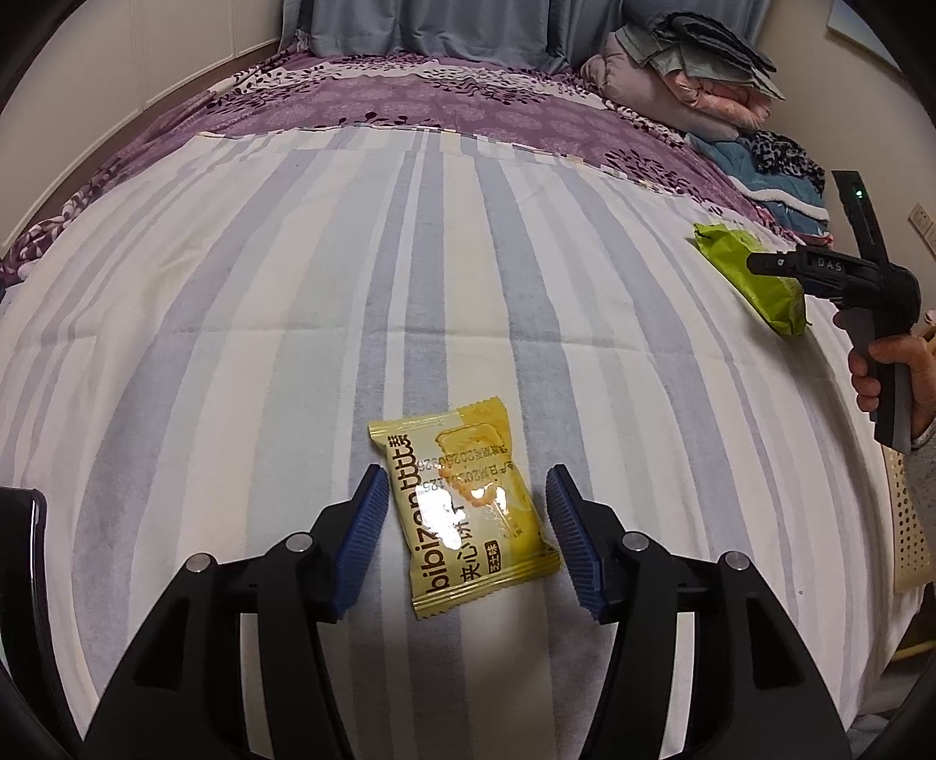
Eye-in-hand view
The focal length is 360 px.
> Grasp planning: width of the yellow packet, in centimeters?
4.6cm.
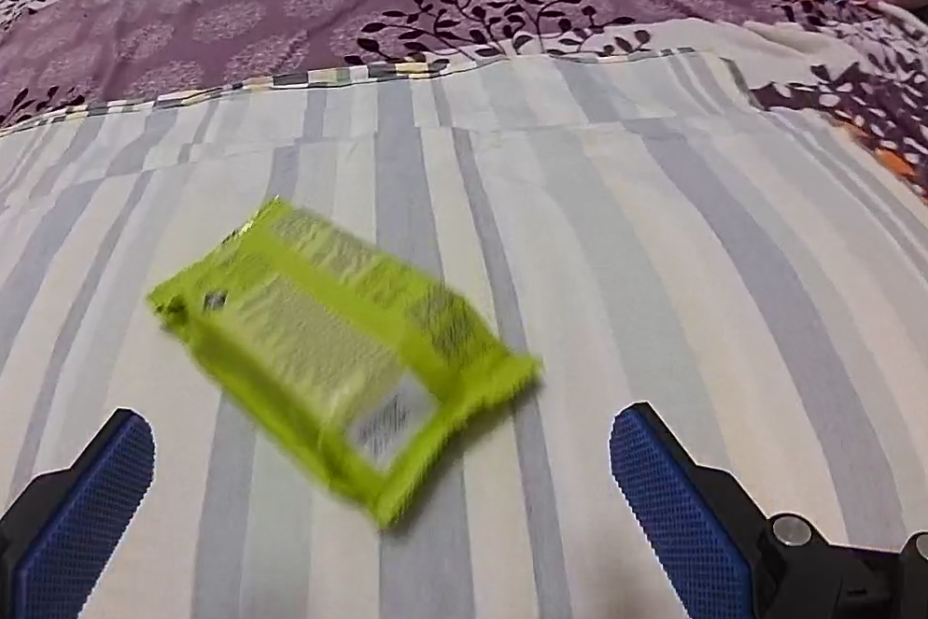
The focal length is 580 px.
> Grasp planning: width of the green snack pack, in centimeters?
8.4cm.
